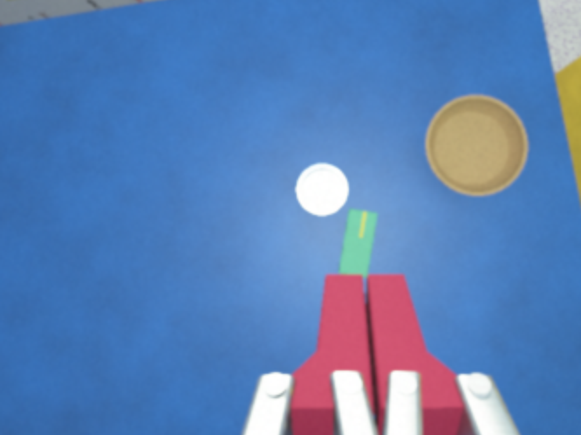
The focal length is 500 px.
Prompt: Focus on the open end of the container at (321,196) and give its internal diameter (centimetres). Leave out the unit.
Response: 3.8

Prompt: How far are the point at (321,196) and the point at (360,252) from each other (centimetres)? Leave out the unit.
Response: 6.1

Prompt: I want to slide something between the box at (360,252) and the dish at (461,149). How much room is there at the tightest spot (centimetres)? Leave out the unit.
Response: 6.2

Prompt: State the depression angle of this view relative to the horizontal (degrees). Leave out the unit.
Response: 85

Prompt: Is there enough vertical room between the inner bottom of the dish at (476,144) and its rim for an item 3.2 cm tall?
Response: no

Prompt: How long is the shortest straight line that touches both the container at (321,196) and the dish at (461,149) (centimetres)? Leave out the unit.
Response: 7.6

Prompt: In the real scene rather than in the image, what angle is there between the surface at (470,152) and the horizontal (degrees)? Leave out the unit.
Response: 0

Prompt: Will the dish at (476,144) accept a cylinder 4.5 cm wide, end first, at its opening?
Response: yes

